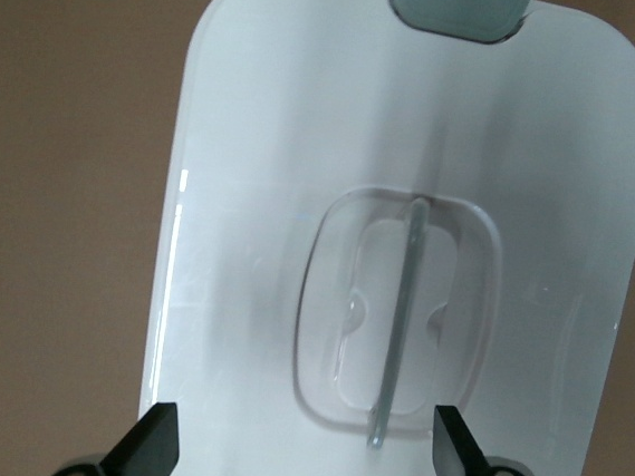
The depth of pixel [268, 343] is 22 cm.
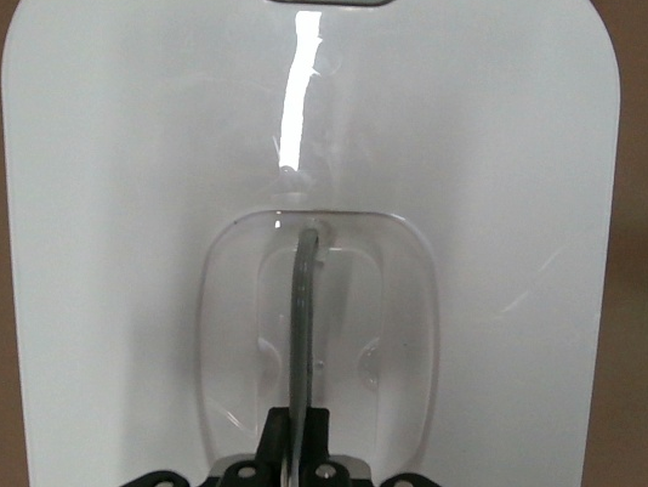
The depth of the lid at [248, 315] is 19 cm.
